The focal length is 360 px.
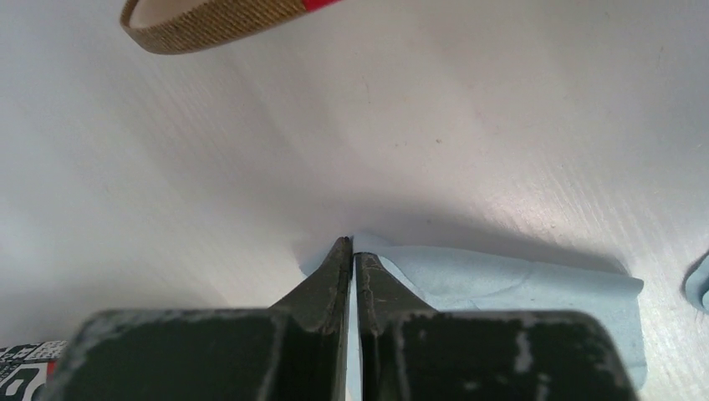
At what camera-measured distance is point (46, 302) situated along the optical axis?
0.569ft

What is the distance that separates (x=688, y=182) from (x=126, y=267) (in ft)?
0.773

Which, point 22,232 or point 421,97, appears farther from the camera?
point 22,232

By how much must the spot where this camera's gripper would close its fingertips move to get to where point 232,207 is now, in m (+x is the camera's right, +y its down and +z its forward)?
(-0.050, -0.016, 0.001)

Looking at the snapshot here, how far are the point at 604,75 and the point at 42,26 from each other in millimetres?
203

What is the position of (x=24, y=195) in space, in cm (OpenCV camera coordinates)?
(-14.4, -0.4, 15.5)

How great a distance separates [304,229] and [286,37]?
0.074m

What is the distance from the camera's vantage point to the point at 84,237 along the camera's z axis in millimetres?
160

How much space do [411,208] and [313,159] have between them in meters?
0.044

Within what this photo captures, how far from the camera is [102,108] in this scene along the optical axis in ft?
0.458

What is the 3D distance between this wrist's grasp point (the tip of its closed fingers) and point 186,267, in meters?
0.077

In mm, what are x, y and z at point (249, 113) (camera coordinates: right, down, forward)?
(-41, -34, 137)

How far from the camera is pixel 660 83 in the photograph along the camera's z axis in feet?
0.406

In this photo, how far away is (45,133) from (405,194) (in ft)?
0.484

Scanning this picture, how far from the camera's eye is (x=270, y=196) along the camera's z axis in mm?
148

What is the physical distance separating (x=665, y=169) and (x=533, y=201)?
0.048 metres

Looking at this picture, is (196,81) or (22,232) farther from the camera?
(22,232)

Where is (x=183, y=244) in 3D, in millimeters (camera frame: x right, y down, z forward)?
(-76, 18, 158)

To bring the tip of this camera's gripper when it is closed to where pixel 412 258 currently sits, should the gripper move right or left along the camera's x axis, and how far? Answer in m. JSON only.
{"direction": "right", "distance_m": 0.025}

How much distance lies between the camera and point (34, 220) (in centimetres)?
15.9

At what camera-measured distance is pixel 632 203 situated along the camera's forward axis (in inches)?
5.46

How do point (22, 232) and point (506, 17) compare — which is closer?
point (506, 17)

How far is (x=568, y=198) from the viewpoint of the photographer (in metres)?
0.140

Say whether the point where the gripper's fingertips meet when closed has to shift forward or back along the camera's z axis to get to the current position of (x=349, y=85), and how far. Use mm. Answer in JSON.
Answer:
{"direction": "back", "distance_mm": 18}

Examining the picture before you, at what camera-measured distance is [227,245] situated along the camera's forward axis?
0.156 m
